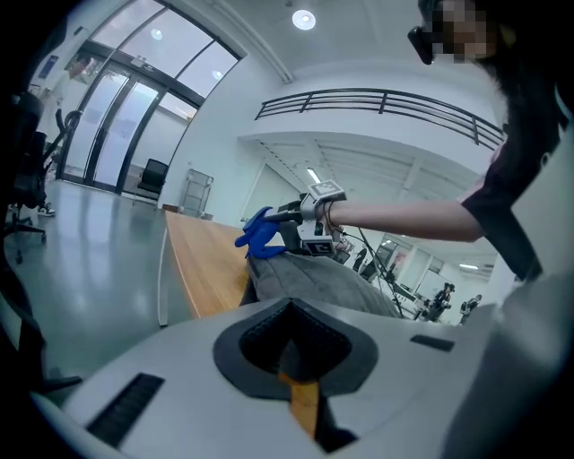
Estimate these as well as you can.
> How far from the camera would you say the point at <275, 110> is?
approximately 110 inches
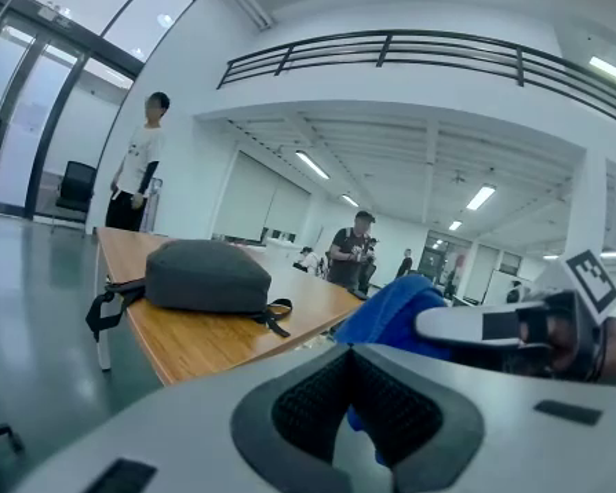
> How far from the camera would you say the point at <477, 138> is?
approximately 69 inches
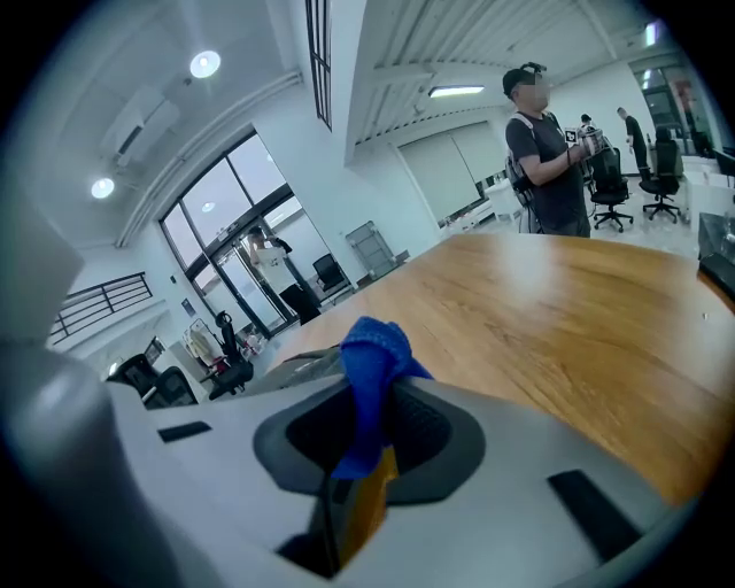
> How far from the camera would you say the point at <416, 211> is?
approximately 141 inches
